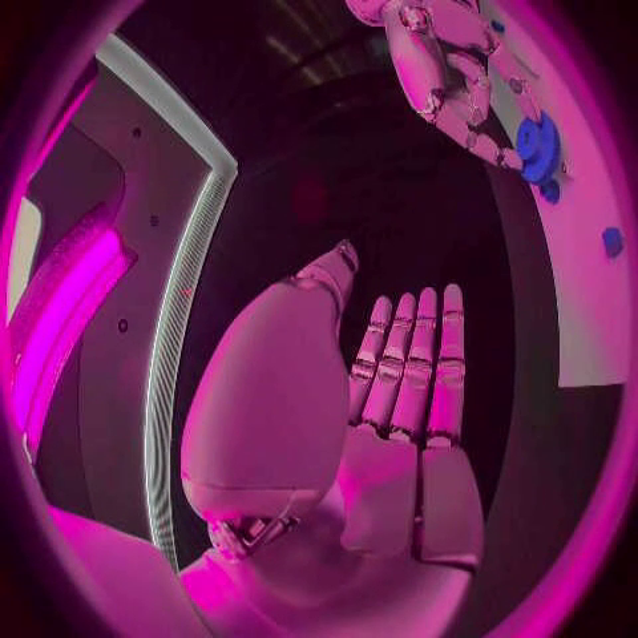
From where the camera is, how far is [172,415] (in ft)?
3.540

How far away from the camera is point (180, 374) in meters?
1.123

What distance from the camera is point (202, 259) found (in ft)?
4.095

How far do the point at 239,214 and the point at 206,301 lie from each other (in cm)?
54.7

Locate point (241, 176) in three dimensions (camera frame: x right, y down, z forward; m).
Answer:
(-0.714, -1.044, 1.340)

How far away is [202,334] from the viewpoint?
1045 mm

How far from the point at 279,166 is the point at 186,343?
4.047 ft

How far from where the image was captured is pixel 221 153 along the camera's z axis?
1214mm

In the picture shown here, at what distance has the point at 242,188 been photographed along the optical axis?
124.9 centimetres

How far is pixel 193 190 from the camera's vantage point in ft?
3.657

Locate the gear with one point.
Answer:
(537,145)

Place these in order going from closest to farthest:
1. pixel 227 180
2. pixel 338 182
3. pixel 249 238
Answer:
pixel 338 182 < pixel 249 238 < pixel 227 180

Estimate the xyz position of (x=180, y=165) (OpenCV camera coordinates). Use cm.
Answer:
(-110.5, -97.9, 95.8)

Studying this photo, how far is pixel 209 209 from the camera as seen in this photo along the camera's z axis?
1.239m

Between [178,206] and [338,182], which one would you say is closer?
[338,182]

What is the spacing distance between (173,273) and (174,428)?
38.50 inches

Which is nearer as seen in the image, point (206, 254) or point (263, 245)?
point (263, 245)

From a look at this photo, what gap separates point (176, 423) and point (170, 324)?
619mm
